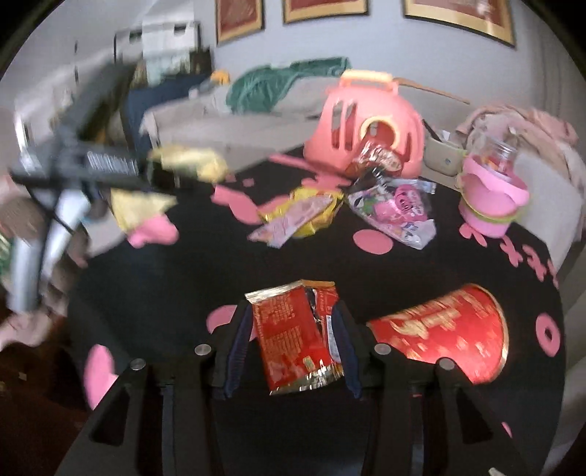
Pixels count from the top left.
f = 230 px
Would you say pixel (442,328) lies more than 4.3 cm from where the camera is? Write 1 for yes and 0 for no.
1

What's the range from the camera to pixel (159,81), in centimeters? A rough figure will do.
144 cm

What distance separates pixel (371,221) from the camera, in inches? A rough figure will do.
10 in

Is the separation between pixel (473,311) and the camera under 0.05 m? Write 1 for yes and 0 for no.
0

